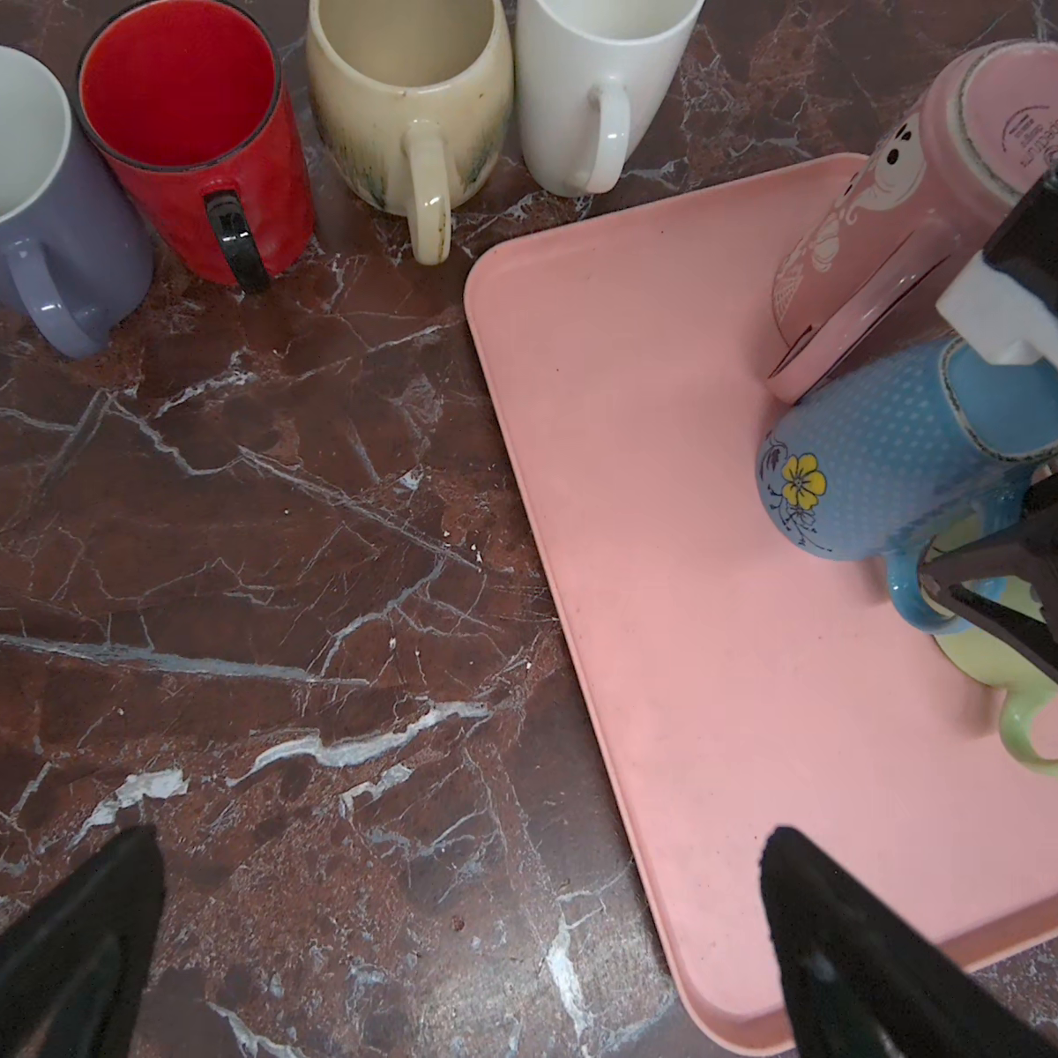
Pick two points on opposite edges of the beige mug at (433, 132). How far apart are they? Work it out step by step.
True size ~ 8.9 cm
Edge pixels: (319, 132), (504, 132)
Size in pixels = 504 - 319 = 185 px
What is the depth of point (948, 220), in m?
0.231
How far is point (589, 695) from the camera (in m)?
0.283
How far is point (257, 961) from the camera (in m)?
0.265
